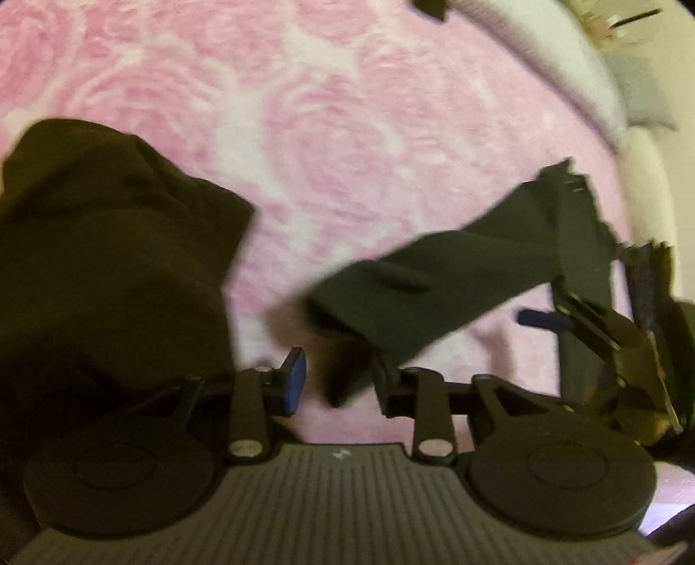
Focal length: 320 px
The pink rose-patterned blanket at (348, 129) and the spot at pixel (286, 109) sit about 6.0 centimetres from each other.
The camera sees the spot at pixel (374, 295) at a depth of 23.5 centimetres.
The pink rose-patterned blanket at (348, 129) is at a depth of 26.2 centimetres.
The extra depth of the spot at pixel (567, 58) over the spot at pixel (581, 427) is 48.8 centimetres.
In the real scene, the spot at pixel (345, 135) and the spot at pixel (581, 427) are separated by 26.4 centimetres, point to point.
The camera sees the spot at pixel (345, 135) at a depth of 26.0 centimetres.
The scene depth at the spot at pixel (286, 109) is 23.0 centimetres.
Between the spot at pixel (64, 271) and the spot at pixel (333, 54), the nearer to the camera turns out to be the spot at pixel (64, 271).
